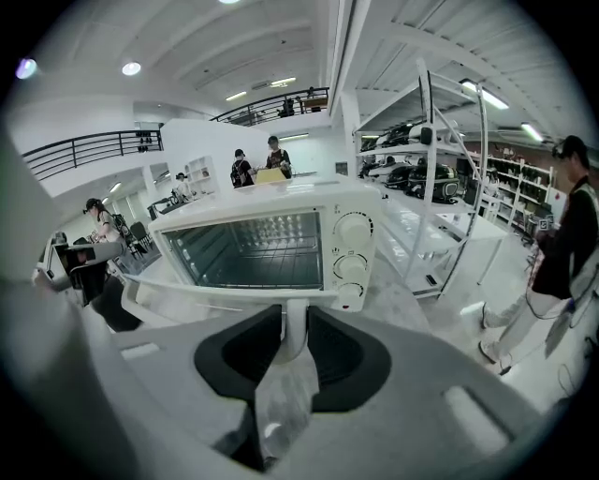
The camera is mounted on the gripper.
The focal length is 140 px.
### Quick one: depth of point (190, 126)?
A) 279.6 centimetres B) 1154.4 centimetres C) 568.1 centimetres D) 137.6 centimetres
A

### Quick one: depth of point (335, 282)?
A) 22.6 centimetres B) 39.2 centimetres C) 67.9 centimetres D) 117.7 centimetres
A

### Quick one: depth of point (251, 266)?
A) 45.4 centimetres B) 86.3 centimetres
A

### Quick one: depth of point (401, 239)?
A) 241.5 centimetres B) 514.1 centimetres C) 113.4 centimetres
C

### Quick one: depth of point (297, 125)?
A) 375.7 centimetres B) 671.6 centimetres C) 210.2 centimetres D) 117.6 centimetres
A

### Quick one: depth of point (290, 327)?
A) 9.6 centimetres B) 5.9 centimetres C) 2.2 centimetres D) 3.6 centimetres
A

